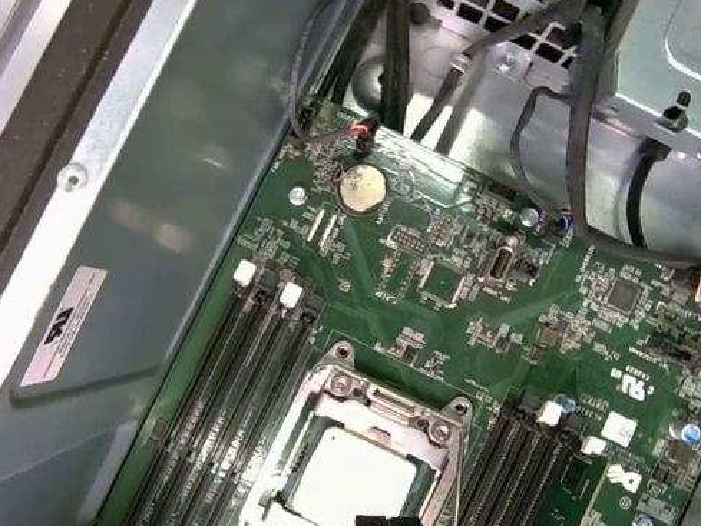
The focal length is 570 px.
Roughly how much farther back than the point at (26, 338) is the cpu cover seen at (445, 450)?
13.6 cm.

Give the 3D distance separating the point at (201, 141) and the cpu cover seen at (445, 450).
15.4 cm.

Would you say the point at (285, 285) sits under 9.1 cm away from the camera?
No.

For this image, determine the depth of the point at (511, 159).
26.3 cm.

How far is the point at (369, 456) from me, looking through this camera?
22.8 cm.

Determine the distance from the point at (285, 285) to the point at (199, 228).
4.2 cm.

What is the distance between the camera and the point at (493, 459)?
23.3 cm.

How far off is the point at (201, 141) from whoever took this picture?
16.5 cm.

